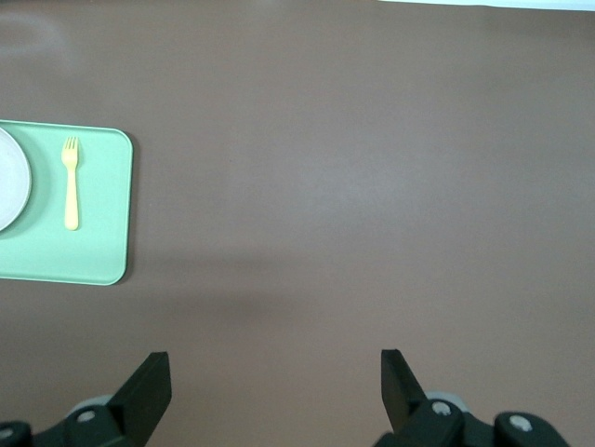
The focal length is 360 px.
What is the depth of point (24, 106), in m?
0.607
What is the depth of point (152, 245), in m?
0.617
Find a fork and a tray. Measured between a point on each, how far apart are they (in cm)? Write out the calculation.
Fork: pixel (71, 144), depth ≈ 60.5 cm
Tray: pixel (40, 250), depth ≈ 61.2 cm
Gap across the image ≈ 18.9 cm
Depth gap = 61.2 - 60.5 = 0.7 cm
Straight-line distance = sqrt(gap across the image^2 + depth gap^2) = sqrt(18.9^2 + 0.7^2) = 18.9 cm
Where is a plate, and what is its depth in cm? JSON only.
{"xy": [15, 172], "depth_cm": 60.6}
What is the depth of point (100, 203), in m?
0.611
